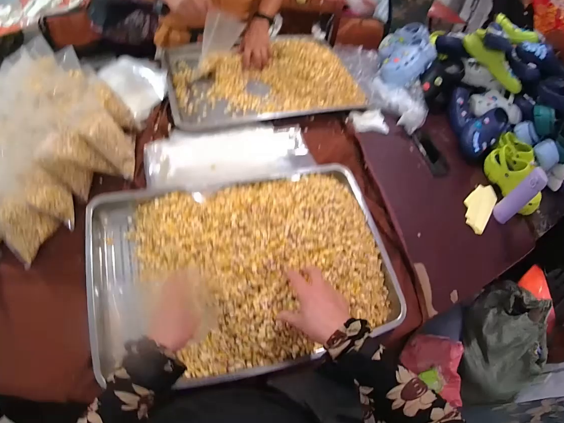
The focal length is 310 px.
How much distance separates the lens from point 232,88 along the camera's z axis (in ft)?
2.758

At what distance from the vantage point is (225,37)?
2.641ft

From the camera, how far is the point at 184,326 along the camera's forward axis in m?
0.368

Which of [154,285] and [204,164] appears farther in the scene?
[204,164]

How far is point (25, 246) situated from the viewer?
48.2 cm

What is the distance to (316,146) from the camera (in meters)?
0.807

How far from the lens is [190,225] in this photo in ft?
1.809

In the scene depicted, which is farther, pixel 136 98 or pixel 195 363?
pixel 136 98

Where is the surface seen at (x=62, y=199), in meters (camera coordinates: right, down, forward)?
(-0.460, -0.013, 0.539)

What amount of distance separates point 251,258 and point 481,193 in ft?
2.568

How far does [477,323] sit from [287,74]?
1.216 meters

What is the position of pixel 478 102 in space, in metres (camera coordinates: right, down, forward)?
(0.782, -0.376, 0.974)

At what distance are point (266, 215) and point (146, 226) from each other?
9.47 inches

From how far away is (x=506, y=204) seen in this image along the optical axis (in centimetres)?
82.9

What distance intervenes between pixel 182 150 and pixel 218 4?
0.477m

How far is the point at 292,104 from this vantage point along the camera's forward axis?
0.839m

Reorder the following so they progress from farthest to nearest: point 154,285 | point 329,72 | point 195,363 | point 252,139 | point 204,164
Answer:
1. point 329,72
2. point 252,139
3. point 204,164
4. point 154,285
5. point 195,363

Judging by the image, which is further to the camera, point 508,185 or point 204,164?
point 508,185

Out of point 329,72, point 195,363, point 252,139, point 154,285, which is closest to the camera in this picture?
point 195,363

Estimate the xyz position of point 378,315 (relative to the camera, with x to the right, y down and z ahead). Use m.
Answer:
(0.202, 0.216, 0.594)

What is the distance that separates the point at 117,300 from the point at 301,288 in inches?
13.39

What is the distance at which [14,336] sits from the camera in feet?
1.404

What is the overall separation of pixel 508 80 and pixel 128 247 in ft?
4.528
